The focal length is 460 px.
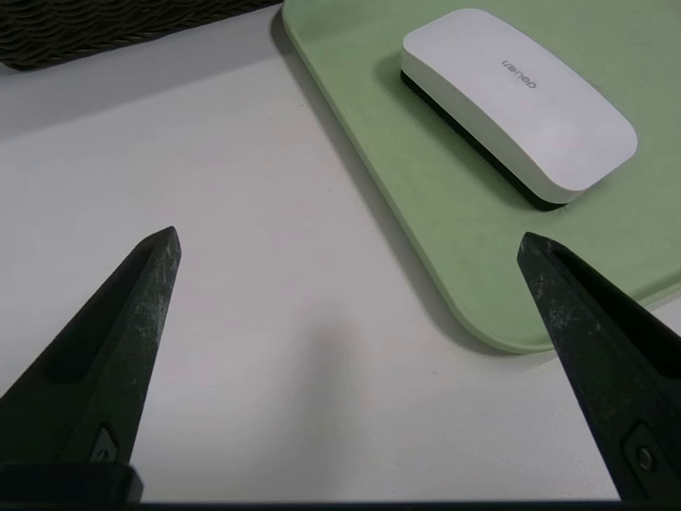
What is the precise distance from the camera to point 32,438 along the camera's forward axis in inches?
2.41

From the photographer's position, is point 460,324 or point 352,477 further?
point 460,324

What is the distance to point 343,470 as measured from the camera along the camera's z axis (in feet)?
0.598

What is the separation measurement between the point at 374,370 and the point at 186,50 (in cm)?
23.0

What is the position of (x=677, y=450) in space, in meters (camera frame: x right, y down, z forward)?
(0.051, 0.030, 0.072)

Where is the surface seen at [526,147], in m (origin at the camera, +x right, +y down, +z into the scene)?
(0.088, -0.051, 0.222)

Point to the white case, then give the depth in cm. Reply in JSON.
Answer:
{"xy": [518, 103], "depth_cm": 23.1}

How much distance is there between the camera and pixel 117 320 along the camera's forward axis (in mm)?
84

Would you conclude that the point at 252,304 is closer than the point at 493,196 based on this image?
Yes

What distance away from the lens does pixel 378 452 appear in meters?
0.186

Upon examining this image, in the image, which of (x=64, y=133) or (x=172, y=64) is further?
(x=172, y=64)

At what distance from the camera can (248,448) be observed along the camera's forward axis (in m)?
0.184

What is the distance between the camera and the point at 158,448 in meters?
0.181

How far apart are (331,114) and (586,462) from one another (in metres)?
0.212

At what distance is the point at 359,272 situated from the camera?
0.731ft

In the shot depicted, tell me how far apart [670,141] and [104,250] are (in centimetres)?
31.4

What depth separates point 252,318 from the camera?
209 mm

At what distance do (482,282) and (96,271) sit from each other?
186 millimetres
